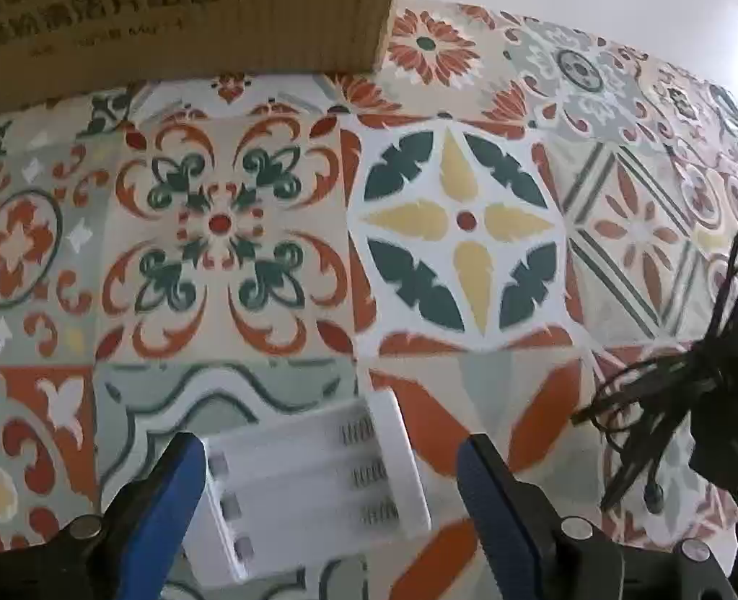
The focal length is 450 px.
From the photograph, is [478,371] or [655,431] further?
[478,371]

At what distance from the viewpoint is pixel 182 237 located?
0.488 ft

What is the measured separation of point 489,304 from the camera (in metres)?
0.16

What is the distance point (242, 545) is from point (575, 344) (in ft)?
0.45

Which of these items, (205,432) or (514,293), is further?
(514,293)

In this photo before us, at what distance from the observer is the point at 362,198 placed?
162 mm

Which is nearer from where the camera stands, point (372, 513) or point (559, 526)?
point (559, 526)

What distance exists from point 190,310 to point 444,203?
101 millimetres

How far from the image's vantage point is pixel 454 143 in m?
0.18

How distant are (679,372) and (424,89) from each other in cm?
15.2

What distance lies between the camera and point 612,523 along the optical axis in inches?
5.58

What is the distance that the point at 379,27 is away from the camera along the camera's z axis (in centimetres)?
14.9

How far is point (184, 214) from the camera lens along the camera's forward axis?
15.1 centimetres

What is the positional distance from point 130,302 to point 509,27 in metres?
0.23

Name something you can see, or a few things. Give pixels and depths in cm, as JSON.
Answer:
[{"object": "white battery charger", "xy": [314, 494], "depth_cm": 12.2}, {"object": "tiled table runner", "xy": [220, 227], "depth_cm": 15.2}]

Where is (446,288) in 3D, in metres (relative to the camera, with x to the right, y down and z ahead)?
(0.028, -0.004, 0.157)

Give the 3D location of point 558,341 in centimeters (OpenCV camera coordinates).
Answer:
(7.3, 1.5, 15.8)

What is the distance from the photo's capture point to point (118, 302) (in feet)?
0.46
